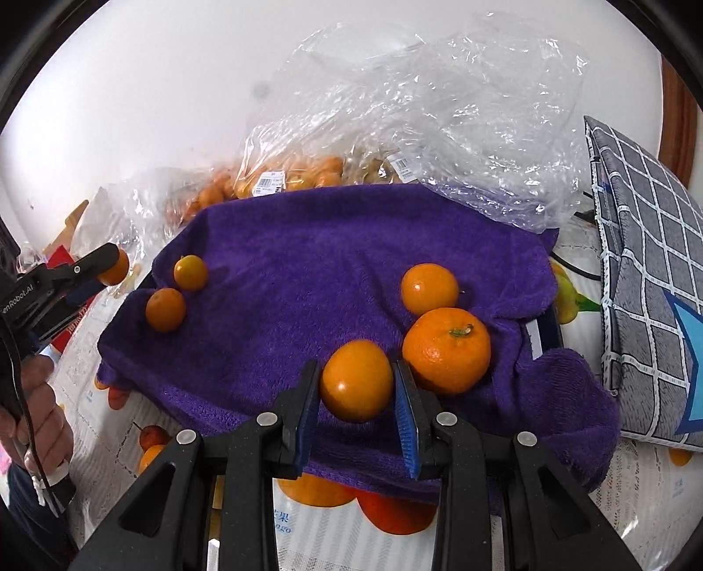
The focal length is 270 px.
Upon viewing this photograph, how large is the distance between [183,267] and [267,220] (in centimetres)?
9.8

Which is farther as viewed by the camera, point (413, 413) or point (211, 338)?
point (211, 338)

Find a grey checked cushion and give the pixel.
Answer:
(646, 281)

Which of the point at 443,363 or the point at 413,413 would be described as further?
the point at 443,363

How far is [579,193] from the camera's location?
0.143 m

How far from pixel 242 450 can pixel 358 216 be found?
0.685ft

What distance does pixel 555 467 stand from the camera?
0.157 feet

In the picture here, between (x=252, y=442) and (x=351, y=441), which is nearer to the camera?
(x=252, y=442)

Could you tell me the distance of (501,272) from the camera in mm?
163

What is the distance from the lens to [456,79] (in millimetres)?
168

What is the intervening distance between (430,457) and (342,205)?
215 millimetres

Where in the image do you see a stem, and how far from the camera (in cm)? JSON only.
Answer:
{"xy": [461, 331], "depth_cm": 11.0}

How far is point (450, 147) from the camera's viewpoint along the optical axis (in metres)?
0.207

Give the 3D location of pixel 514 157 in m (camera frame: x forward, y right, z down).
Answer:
(0.177, 0.133, -0.120)

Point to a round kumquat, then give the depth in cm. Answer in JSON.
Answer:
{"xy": [356, 380], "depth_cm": 10.1}

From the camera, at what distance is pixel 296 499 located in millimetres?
106

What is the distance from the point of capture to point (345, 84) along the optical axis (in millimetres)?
260

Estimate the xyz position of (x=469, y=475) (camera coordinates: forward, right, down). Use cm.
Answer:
(5.2, 2.8, 4.4)

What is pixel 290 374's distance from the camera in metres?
0.151

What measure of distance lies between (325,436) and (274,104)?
0.384m
